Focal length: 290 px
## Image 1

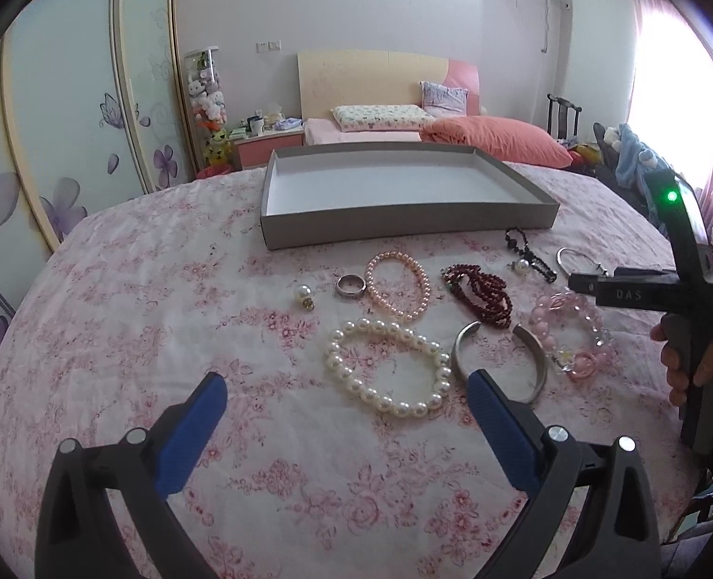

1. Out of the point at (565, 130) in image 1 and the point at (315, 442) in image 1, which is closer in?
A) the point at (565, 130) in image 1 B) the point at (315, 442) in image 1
B
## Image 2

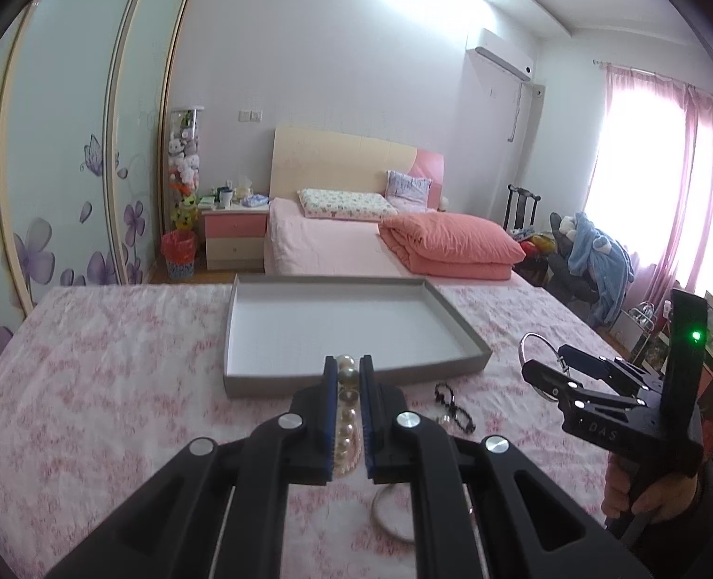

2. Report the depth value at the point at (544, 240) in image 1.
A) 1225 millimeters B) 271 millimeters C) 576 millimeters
B
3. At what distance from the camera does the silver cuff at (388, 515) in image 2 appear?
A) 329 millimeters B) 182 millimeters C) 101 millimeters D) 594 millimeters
B
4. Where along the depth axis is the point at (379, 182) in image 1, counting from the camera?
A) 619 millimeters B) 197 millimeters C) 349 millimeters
C
